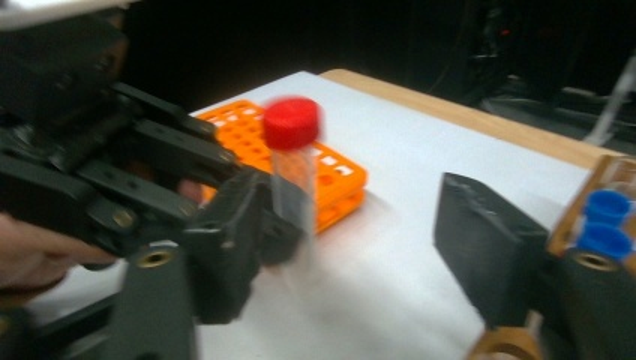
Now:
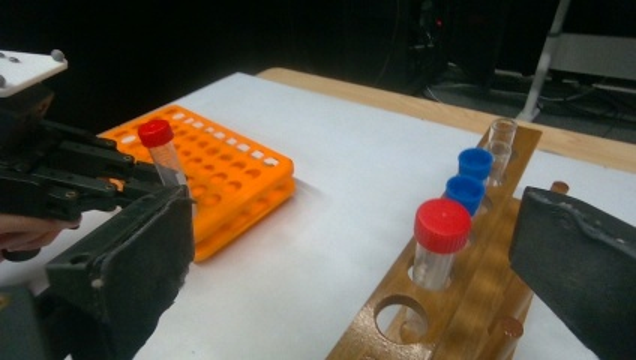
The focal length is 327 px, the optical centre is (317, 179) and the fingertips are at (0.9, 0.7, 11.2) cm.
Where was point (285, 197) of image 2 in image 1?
[354, 207]
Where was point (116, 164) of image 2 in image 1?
[209, 164]
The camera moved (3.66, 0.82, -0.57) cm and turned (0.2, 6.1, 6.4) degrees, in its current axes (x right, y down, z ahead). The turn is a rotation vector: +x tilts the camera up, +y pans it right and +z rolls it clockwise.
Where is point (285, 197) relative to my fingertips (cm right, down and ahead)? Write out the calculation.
Same point in image 1: (354, 207)
Lens distortion: small
With the camera's turn undone = (354, 207) rotated by (-0.2, -6.1, -6.4) degrees = (322, 206)
Shift in x = 322 − 285 = 37 px
Pixels from centre = 322 − 317 = 5 px
Depth = (focal length × move right − pixels from centre × move ahead) / shift = (327 × 3.66 − 5 × (-0.57)) / 37 = (1196.82 − (-2.85)) / 37 = 1199.67 / 37 = 32.4 cm
Right of the camera = (x − centre x) × depth / focal length = (285 − 317) × 32.4 / 327 = -3.2 cm
Down from the camera = (y − centre y) × depth / focal length = (197 − 179) × 32.4 / 327 = 1.8 cm
Offset = (right, down, depth) − fingertips = (-3.2, 1.8, 32.4) − (0.9, 0.7, 11.2) = (-4.1, 1.1, 21.2) cm
Between the fingers? no
